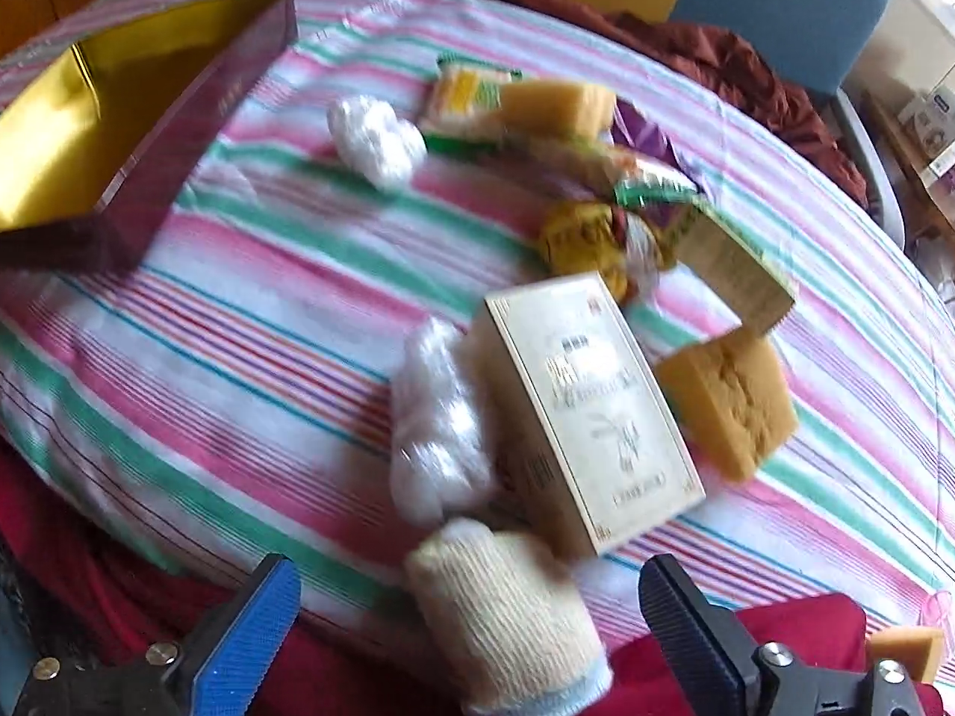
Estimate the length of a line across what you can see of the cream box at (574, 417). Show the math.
True size ~ 9.5 cm
Endpoints: (515, 288), (631, 539)
Apparent size = sqrt((631 - 515)**2 + (539 - 288)**2) = 277 px
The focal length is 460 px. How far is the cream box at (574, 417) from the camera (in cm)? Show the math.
Depth = focal length * true size / apparent size = 460 * 9.5 / 277 = 15.8 cm
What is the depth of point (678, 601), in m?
0.09
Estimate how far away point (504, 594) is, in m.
0.14
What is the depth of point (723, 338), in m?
0.19
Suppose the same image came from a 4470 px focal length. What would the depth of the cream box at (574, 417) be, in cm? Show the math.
Depth = focal length * true size / apparent size = 4470 * 9.5 / 277 = 153.3 cm
